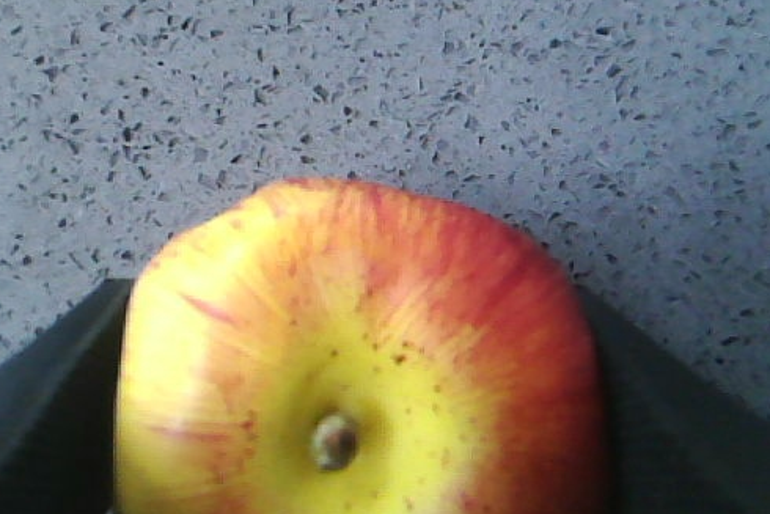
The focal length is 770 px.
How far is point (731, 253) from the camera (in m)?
0.160
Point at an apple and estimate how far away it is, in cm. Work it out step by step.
Position in the image: (360, 367)
Endpoints: (121, 363), (596, 363)
Apparent span = 596 - 121 = 475 px
True span: about 5.6 cm
Distance from the camera = focal length * true span / apparent span = 770 * 5.6 / 475 = 9.1 cm
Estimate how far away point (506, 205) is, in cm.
15.9
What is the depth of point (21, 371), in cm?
8.9
